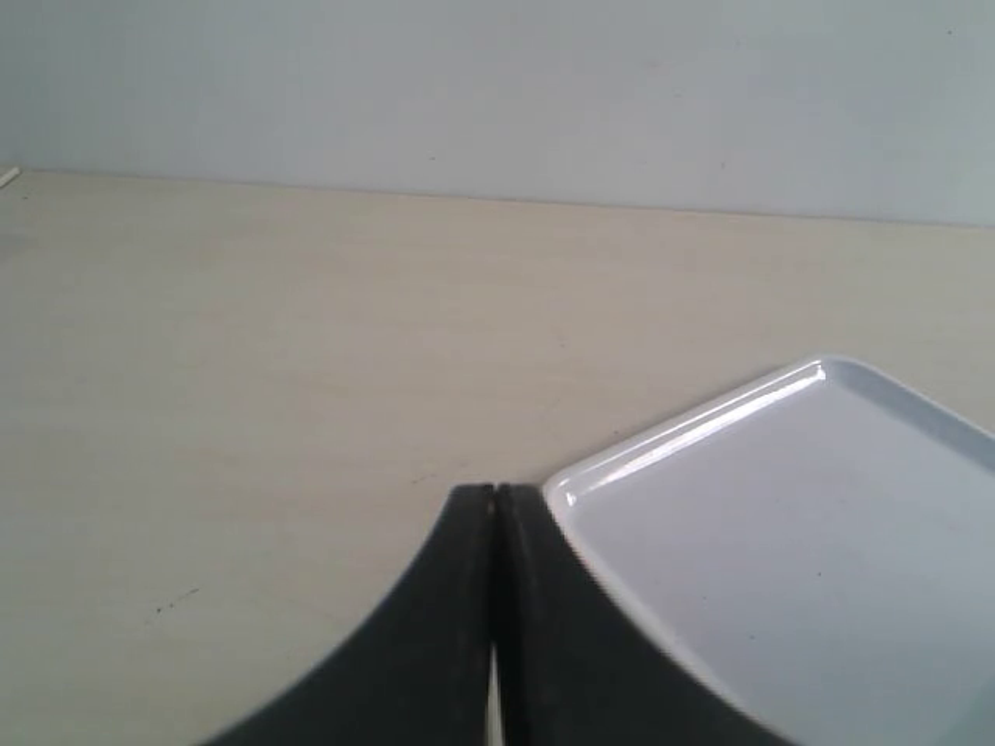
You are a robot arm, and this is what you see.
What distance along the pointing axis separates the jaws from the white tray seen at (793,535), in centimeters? About 21.4 centimeters.
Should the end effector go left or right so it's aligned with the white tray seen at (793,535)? Right.
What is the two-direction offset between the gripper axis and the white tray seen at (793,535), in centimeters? 14.3 centimeters right; 14.7 centimeters down.
